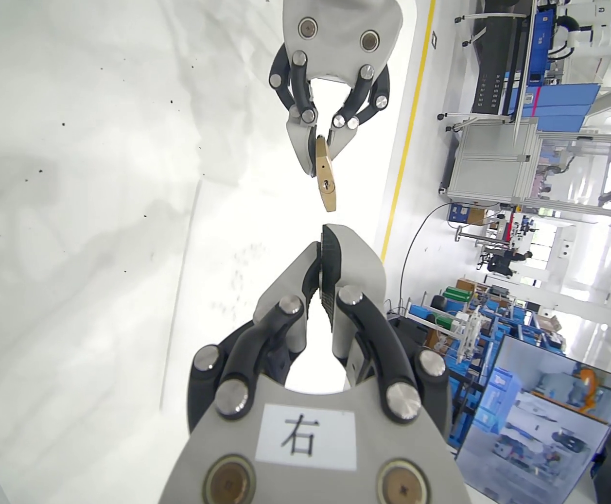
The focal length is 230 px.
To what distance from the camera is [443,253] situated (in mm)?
3429

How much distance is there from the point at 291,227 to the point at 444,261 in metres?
3.906

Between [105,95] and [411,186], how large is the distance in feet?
7.862

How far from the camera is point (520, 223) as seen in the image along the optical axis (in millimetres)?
4417

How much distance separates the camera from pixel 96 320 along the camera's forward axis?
8.65 inches

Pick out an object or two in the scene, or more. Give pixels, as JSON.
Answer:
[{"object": "padlock", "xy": [325, 177]}]

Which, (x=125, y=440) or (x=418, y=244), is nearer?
(x=125, y=440)

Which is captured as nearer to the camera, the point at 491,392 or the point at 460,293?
the point at 491,392

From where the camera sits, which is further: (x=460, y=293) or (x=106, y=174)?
(x=460, y=293)

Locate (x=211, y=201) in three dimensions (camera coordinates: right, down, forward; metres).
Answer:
(-0.105, -0.058, 0.262)

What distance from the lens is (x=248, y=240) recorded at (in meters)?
0.305

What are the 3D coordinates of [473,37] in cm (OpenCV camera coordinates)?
(185.5, -236.2, 219.8)

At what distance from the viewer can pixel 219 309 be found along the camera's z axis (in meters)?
0.304

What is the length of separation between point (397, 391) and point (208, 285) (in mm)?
265

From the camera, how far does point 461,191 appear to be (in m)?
2.634

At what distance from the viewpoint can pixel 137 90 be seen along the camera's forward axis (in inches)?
7.54

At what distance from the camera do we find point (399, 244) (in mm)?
2300

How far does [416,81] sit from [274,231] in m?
2.227
